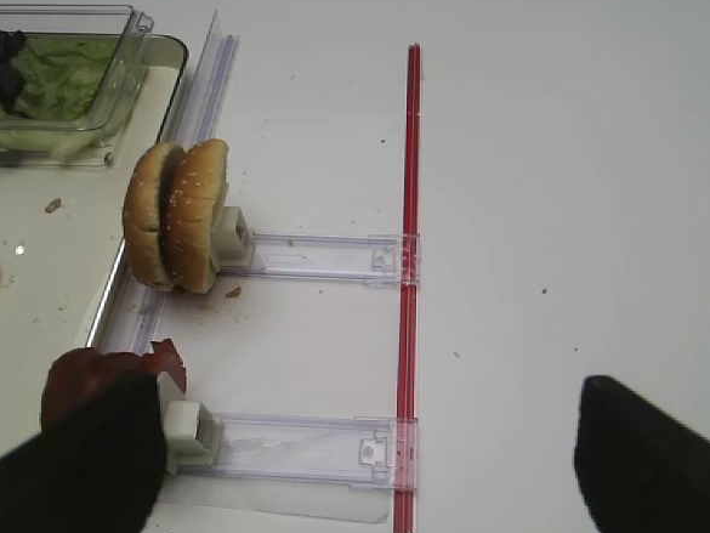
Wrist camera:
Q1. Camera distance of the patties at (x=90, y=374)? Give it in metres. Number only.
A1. 0.293

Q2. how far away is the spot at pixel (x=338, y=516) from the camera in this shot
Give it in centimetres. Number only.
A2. 31.4

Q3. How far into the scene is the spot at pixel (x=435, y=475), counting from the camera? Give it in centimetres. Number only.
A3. 32.4

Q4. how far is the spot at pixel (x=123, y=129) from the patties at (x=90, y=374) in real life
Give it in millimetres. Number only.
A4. 246

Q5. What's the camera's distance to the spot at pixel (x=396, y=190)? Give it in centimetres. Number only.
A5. 43.3

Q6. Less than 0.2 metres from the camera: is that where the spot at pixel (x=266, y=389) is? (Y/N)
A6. N

